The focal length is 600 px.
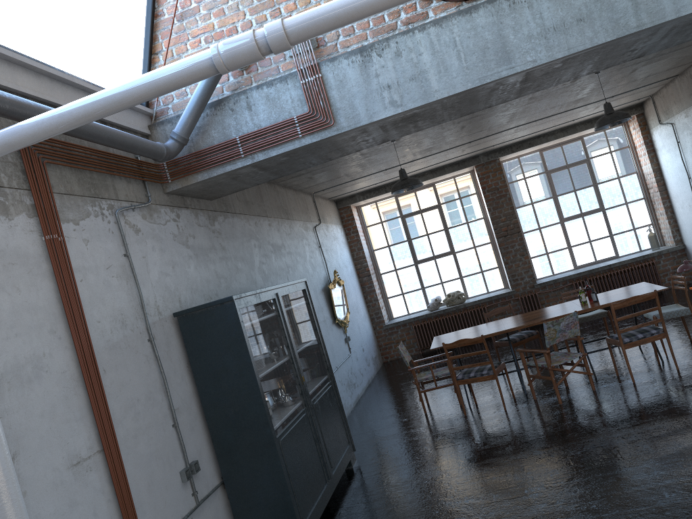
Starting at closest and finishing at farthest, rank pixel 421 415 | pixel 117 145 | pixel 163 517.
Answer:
1. pixel 163 517
2. pixel 117 145
3. pixel 421 415

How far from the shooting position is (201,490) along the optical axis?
4.83 m

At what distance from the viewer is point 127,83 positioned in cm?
227

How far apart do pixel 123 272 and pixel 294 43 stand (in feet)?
10.0

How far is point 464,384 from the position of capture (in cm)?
826

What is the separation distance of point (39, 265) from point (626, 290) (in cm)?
734

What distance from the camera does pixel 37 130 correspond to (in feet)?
7.70

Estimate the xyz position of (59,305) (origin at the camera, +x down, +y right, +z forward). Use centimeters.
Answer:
(29, -184, 386)

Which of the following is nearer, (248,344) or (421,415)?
(248,344)

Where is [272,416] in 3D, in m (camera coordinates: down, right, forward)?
(1.37, -0.64, 5.21)

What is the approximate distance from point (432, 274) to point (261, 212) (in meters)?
6.83

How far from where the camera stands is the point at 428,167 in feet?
41.5

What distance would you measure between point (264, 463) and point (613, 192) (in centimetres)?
1123

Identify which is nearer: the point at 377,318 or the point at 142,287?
the point at 142,287

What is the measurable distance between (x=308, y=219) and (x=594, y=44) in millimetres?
6614

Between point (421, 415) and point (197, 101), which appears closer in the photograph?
point (197, 101)

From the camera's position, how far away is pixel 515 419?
7.03 metres

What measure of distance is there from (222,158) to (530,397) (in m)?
4.96

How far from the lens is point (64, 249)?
3.99m

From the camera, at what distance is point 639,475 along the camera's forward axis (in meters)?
4.78

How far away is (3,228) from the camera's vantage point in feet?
11.7

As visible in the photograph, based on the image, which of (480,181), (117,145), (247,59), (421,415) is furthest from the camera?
(480,181)

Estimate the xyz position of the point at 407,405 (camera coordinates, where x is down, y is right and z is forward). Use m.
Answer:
(2.24, 0.95, 9.18)
